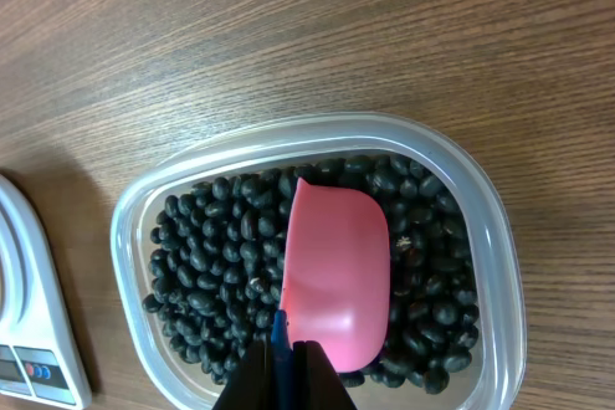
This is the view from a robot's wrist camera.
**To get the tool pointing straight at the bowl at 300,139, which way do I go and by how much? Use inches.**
right 0.2 inches / up 1.5 inches

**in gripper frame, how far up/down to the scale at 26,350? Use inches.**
down 7.3 inches

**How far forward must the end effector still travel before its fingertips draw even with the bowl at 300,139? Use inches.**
2.2 inches

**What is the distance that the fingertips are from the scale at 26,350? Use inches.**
14.0 inches

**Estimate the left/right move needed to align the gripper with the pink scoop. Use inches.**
right 0.7 inches

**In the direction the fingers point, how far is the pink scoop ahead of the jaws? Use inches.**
1.7 inches

